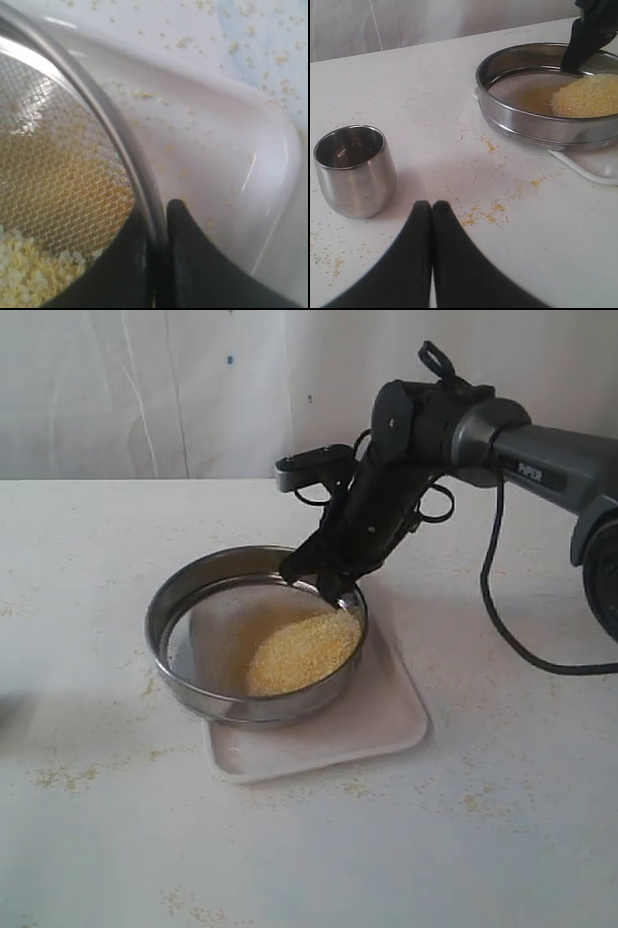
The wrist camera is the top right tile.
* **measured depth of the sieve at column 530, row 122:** 34.8 cm
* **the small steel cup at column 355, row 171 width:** 6.9 cm
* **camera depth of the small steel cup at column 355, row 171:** 26.4 cm
